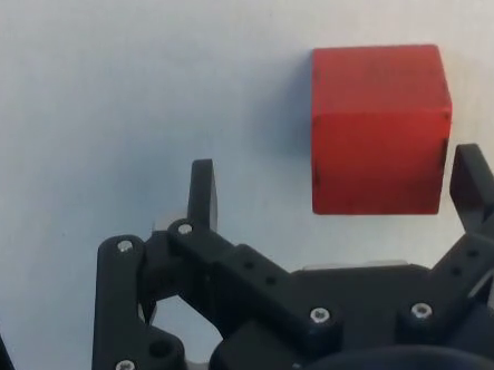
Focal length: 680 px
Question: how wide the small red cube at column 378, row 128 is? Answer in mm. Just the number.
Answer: 49

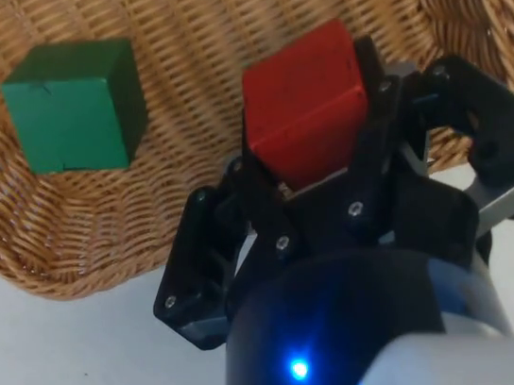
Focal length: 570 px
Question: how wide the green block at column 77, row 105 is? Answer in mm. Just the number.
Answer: 71

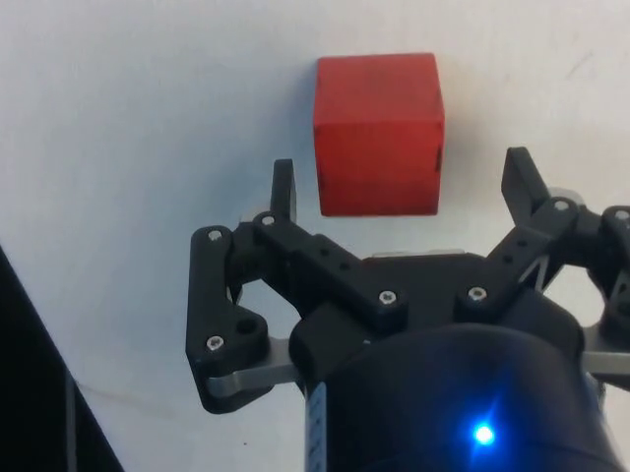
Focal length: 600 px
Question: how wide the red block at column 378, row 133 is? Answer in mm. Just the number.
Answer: 50

